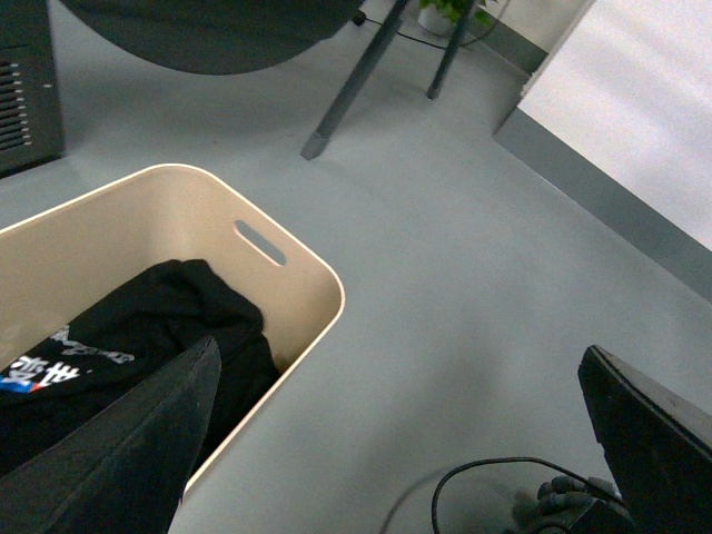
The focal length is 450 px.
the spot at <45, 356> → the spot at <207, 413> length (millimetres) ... 459
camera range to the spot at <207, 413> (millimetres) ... 95
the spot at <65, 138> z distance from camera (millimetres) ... 683
